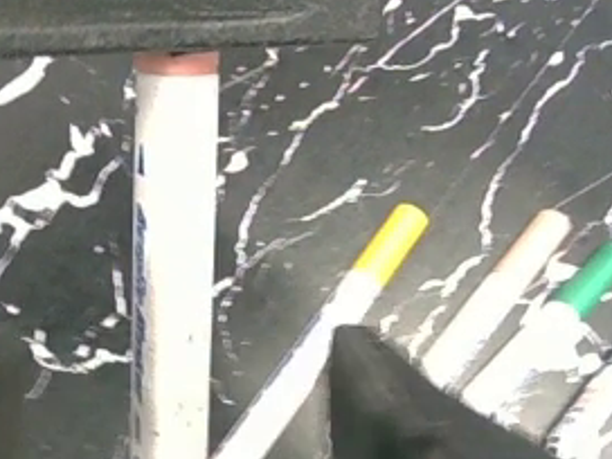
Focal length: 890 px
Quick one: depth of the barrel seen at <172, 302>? About 0.137 metres.
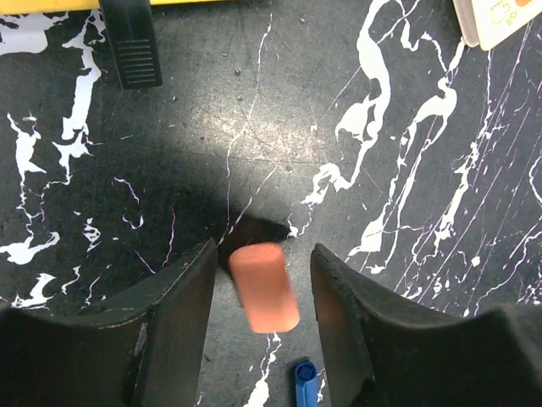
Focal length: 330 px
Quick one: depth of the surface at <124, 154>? About 0.130 metres.
